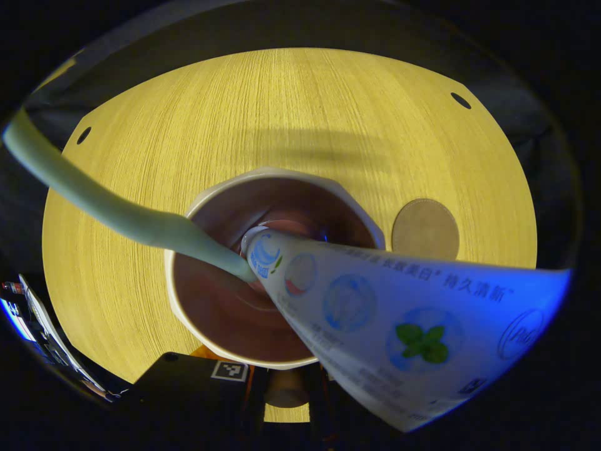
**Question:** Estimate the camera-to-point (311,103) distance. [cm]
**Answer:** 19.4 cm.

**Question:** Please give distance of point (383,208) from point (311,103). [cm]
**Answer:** 15.9 cm.

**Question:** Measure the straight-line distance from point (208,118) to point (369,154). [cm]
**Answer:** 18.6 cm.

